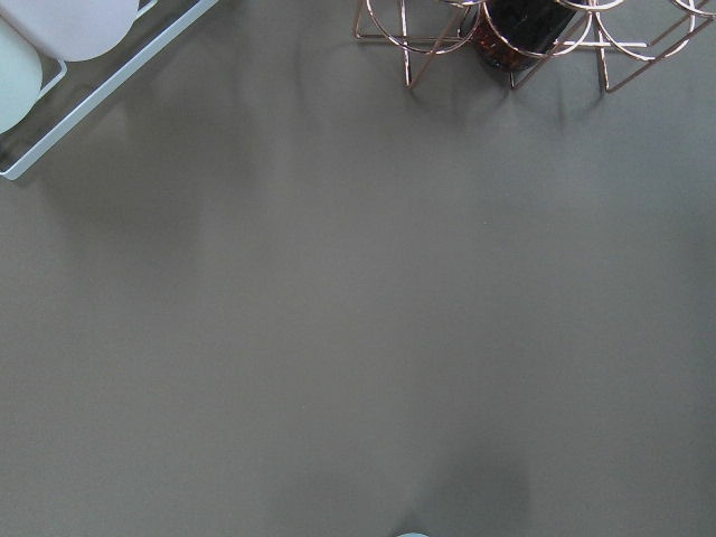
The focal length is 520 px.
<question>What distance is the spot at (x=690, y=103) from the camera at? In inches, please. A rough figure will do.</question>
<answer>That's 18 in.</answer>
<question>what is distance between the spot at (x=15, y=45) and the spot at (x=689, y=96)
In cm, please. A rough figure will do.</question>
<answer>Approximately 51 cm.</answer>
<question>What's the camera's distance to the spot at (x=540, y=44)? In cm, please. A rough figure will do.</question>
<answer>I'd say 38 cm.</answer>
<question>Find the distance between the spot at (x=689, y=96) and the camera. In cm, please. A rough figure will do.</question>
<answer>The depth is 46 cm.</answer>
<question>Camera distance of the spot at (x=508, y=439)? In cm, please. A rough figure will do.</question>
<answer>It's 41 cm away.</answer>
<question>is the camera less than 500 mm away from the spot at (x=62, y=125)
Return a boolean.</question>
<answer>True</answer>
